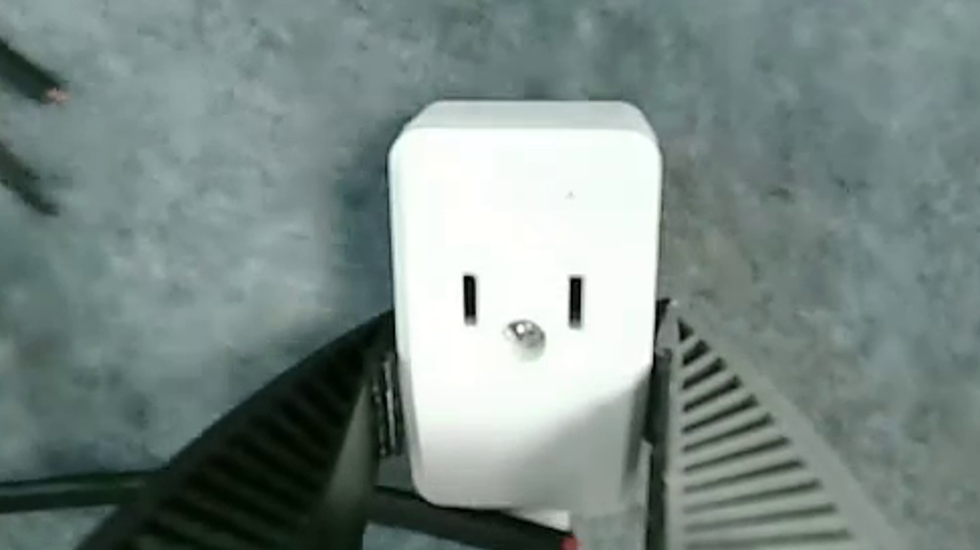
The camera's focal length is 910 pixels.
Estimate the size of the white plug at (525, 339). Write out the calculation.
Physical size ≈ 5.4 cm
Endpoints: (525, 103), (525, 508)
Size in pixels = 508 − 103 = 405 px
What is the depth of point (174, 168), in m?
0.131
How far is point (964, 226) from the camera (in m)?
0.118
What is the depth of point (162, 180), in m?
0.132
